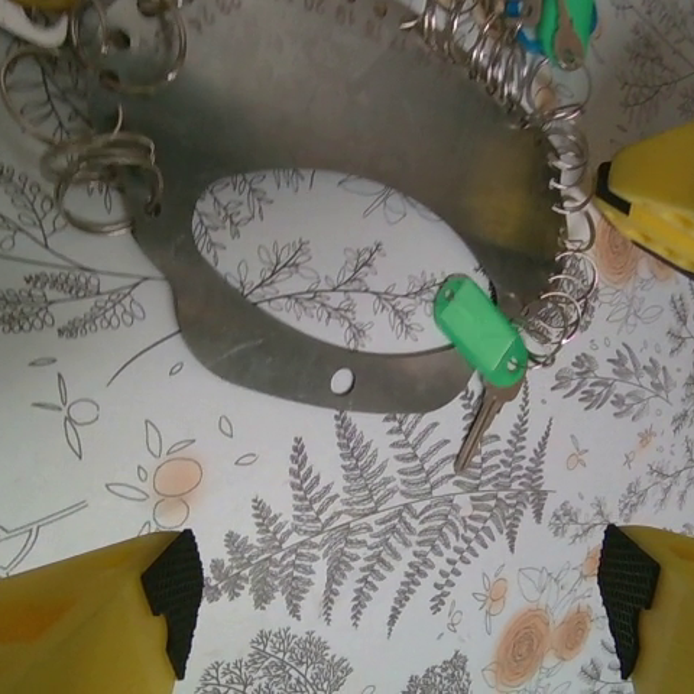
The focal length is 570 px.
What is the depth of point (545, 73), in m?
0.211
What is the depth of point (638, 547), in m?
0.080
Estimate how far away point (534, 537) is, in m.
0.253
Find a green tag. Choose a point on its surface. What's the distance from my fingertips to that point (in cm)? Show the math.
Where the fingertips would meet: pixel (400, 554), depth ~ 9.4 cm
Green tag: pixel (489, 340), depth ~ 20.6 cm
Ahead = object depth - fingertip depth = 20.6 - 9.4 = 11.2 cm
Right of the fingertips ~ 3.5 cm
Down from the fingertips ~ -3.7 cm
Straight-line distance = sqrt(ahead**2 + right**2 + down**2) = sqrt(11.2**2 + 3.5**2 + (-3.7)**2) = 12.3 cm
